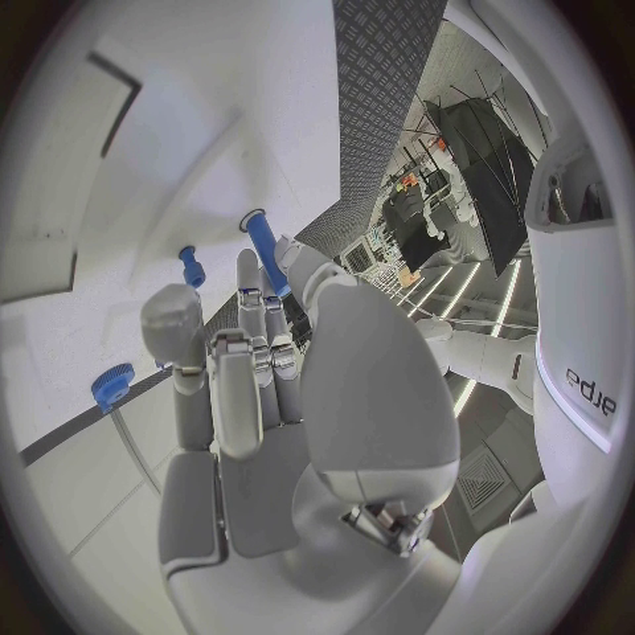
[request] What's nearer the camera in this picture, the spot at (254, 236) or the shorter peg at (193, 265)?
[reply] The shorter peg at (193, 265) is closer to the camera.
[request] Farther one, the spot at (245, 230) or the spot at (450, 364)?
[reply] The spot at (450, 364) lies farther out.
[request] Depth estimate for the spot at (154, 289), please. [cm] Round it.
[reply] Maybe 10 cm.
